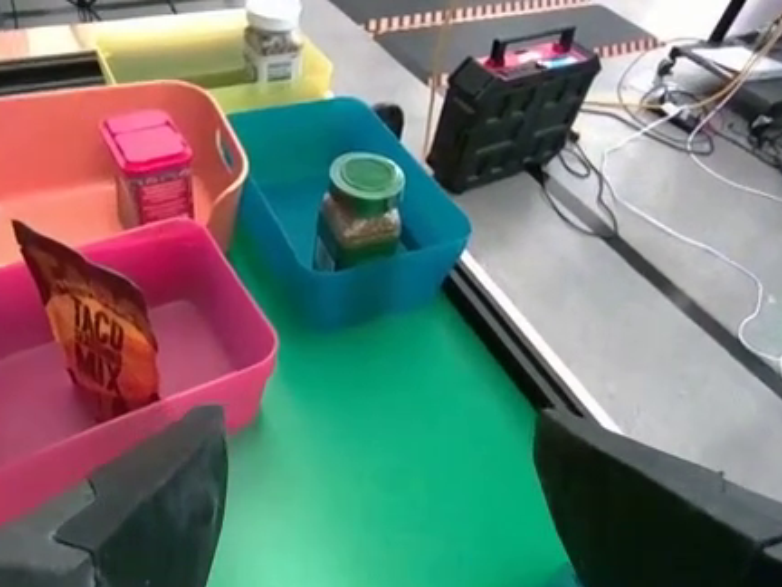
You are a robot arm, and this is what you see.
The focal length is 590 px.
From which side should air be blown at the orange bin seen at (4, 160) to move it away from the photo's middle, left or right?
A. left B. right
B.
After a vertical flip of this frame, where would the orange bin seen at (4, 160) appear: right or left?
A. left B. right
A.
